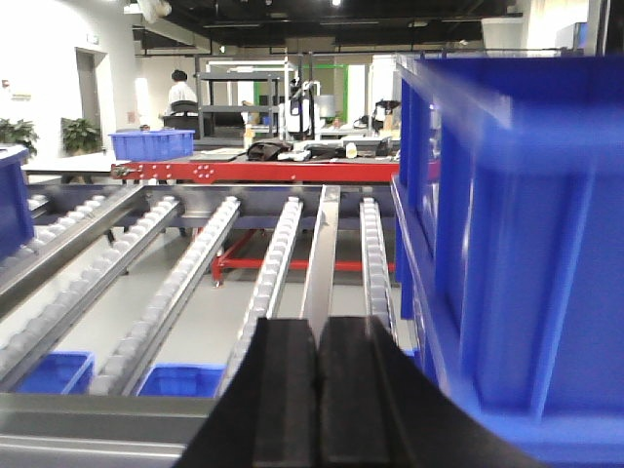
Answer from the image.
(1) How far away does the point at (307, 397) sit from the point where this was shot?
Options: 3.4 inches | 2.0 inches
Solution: 3.4 inches
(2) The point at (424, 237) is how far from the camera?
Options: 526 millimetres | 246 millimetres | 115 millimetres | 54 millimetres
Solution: 526 millimetres
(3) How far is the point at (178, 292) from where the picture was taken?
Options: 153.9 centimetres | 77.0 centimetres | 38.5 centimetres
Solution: 77.0 centimetres
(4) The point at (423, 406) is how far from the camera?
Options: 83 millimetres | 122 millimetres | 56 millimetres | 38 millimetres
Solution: 83 millimetres
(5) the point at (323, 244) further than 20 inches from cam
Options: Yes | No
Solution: Yes
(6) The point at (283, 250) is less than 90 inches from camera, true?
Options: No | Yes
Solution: Yes
